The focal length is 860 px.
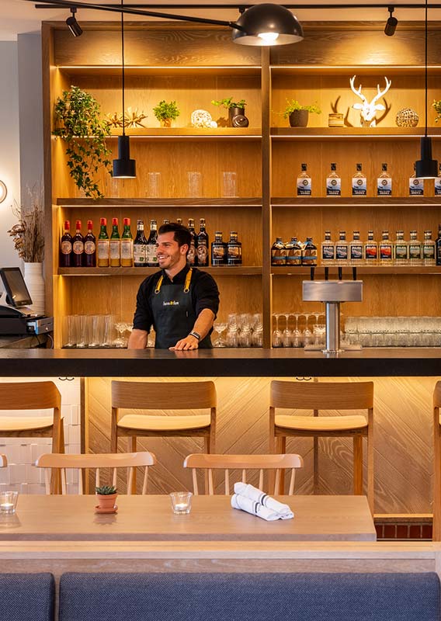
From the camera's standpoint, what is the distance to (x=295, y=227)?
6355mm

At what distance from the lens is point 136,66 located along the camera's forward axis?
234 inches

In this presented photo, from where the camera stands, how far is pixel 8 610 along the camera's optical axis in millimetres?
1771

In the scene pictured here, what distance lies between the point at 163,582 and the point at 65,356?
2.47 meters

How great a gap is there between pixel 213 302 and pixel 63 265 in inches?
64.4

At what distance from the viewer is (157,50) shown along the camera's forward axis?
592cm

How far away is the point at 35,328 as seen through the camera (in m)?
5.54

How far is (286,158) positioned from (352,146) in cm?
49

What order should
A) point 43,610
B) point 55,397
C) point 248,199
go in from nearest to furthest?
point 43,610
point 55,397
point 248,199

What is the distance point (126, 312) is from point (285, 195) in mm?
1454

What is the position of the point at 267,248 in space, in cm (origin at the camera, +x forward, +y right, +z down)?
(594, 32, -43)

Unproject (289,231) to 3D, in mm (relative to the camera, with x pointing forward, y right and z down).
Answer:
(6355, 511, -580)

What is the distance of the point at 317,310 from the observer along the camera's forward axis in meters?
6.37

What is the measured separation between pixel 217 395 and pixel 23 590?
2.82 metres

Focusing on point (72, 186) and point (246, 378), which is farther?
point (72, 186)

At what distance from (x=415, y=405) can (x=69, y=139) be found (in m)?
2.97

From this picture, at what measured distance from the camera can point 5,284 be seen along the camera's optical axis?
218 inches

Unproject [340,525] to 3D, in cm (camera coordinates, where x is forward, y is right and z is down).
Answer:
(241, 33, 60)

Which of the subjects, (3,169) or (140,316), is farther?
(3,169)

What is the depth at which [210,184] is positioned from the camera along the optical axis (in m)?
6.36

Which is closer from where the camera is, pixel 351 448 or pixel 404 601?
pixel 404 601

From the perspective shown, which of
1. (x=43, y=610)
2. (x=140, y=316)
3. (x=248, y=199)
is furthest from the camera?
(x=248, y=199)

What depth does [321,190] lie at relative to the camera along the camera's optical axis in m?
6.34
